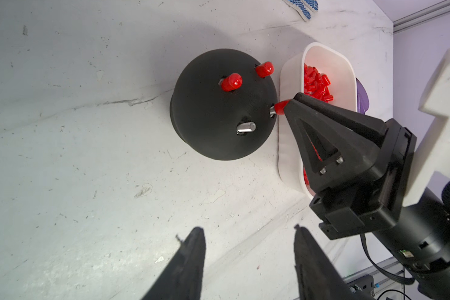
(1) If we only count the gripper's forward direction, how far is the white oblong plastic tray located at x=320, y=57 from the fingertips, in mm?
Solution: about 338 mm
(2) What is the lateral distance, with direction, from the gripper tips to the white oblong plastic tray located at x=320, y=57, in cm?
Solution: 12.7 cm to the right
